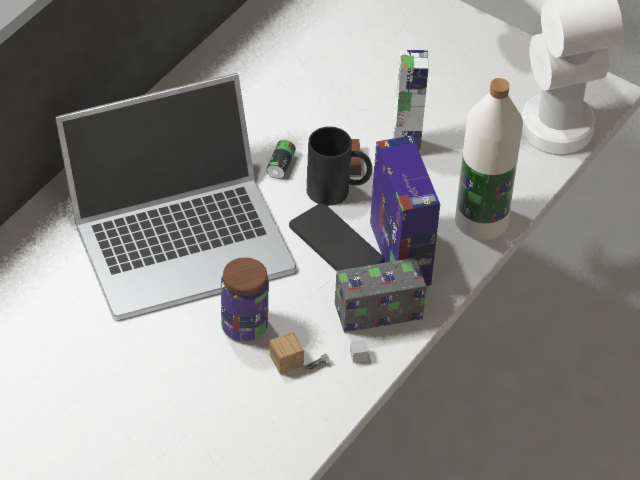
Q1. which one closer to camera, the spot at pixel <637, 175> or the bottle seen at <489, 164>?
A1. the bottle seen at <489, 164>

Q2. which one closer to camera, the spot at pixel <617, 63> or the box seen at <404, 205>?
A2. the box seen at <404, 205>

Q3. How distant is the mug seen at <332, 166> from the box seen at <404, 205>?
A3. ~0.23 m

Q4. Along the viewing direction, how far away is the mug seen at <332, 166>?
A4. ~3.43 m

